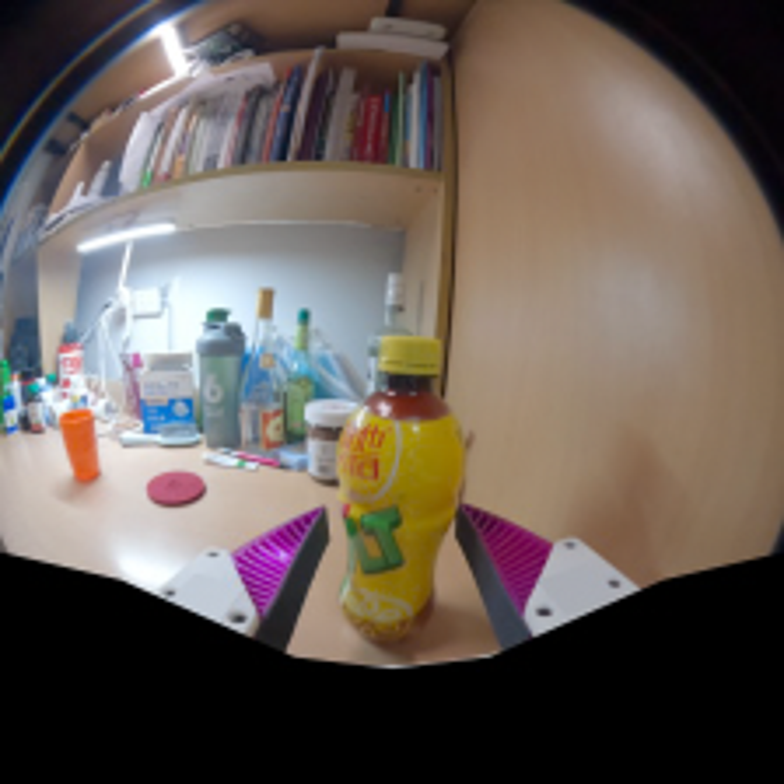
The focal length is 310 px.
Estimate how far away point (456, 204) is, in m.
0.387
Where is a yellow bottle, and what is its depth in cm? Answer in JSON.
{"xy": [397, 491], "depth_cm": 12.9}
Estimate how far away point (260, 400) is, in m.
0.456
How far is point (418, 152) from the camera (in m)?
0.369
